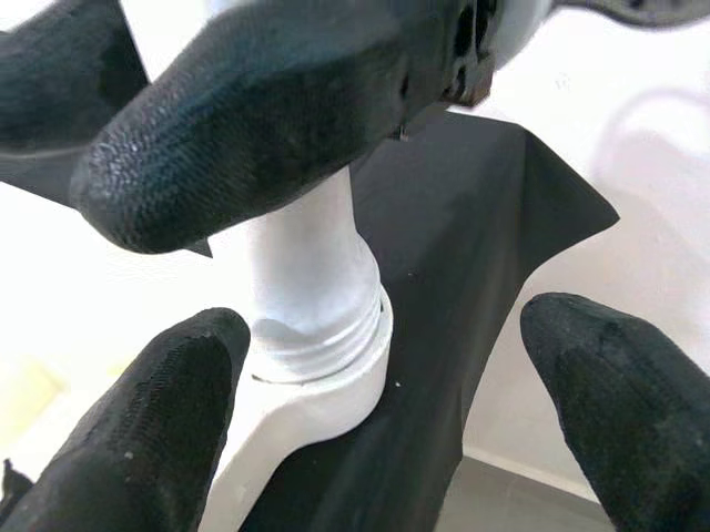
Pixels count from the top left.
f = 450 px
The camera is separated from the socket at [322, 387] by one hundred forty-four millimetres.
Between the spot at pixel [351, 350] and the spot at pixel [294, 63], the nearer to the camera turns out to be the spot at pixel [294, 63].
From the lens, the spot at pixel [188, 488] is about sixty-seven millimetres away.
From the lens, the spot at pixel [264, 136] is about fifty-nine millimetres away.
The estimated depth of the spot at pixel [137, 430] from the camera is sixty-three millimetres.
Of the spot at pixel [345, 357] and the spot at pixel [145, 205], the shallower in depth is the spot at pixel [145, 205].
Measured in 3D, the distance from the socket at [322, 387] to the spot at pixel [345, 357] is twelve millimetres.
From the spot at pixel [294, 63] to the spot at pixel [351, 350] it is ninety-nine millimetres.
